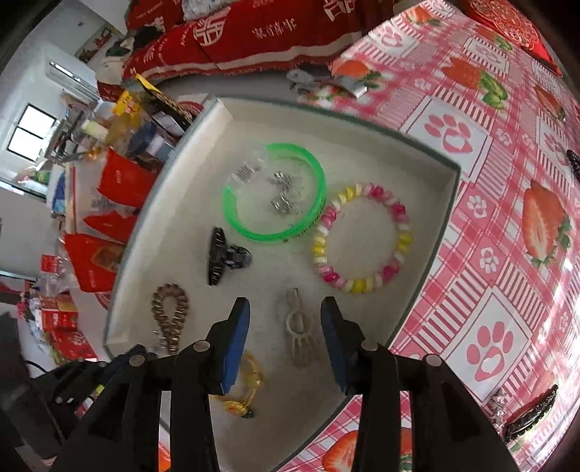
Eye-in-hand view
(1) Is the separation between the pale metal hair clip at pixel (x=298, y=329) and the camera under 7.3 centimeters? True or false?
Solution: false
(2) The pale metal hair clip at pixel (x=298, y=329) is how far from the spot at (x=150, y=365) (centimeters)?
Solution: 9.8 centimeters
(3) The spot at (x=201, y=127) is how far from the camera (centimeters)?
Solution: 17.3 centimeters
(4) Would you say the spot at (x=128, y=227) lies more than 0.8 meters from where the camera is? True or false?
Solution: false
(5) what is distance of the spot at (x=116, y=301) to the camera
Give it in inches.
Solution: 6.8 inches
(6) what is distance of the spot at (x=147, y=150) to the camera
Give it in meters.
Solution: 0.412 meters
